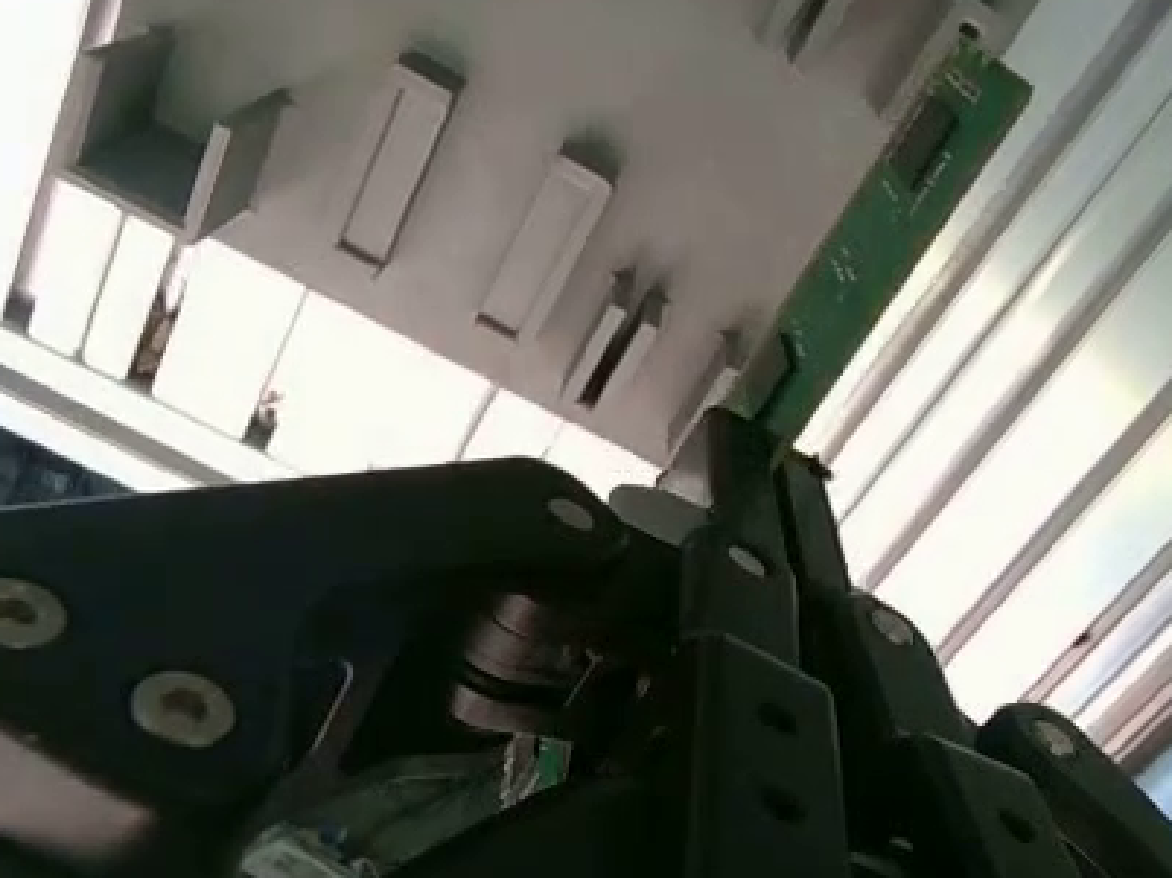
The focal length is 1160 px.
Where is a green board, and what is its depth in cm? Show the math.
Position in the image: (954, 126)
Opposite edges: (759, 419), (997, 63)
Apparent size = sqrt((997 - 759)**2 + (419 - 63)**2) = 428 px
Actual size ~ 5.7 cm
Distance = focal length * actual size / apparent size = 1160 * 5.7 / 428 = 15.4 cm
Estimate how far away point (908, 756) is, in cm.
10.5
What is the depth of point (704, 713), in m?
0.091
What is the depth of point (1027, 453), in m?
0.366
